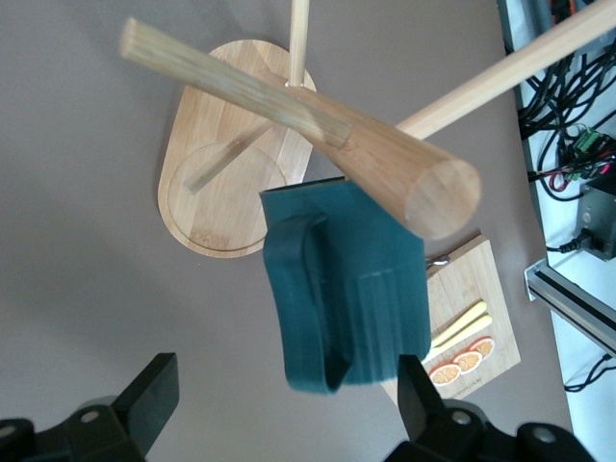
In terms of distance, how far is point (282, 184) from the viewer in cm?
39.1

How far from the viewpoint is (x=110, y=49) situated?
301 millimetres

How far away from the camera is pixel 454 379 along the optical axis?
642 mm

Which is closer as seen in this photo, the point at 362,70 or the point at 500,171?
the point at 362,70

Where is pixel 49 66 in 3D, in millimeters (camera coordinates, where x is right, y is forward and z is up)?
(-209, 295, 134)

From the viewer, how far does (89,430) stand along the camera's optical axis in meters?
0.101

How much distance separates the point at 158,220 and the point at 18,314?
0.175 meters

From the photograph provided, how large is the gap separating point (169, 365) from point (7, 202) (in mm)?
297

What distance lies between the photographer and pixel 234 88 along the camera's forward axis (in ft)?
0.347

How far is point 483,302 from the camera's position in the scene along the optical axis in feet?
1.850

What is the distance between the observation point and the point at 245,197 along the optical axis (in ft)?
1.268

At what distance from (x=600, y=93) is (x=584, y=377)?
2.192 feet

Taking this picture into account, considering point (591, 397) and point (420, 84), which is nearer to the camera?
point (420, 84)

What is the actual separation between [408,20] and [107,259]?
0.385 m

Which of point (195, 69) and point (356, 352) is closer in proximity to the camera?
point (195, 69)

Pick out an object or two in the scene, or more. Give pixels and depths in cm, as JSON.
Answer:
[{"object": "thick peg", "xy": [384, 164], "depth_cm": 11.2}, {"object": "cup", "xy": [356, 289], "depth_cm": 15.7}]

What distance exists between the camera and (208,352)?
0.481 meters

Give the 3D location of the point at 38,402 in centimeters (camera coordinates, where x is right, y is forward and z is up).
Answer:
(-32.3, 43.9, -19.9)
